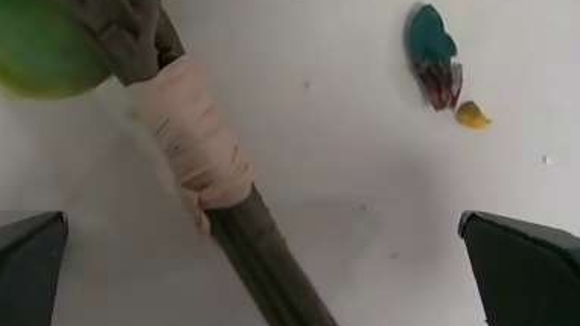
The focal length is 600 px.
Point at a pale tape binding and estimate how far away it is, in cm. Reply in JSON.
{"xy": [192, 142], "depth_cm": 10.1}
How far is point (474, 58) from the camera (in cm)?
13.7
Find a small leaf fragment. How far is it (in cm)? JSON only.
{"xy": [430, 73], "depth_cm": 13.0}
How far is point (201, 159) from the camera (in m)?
0.10
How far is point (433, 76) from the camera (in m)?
0.13
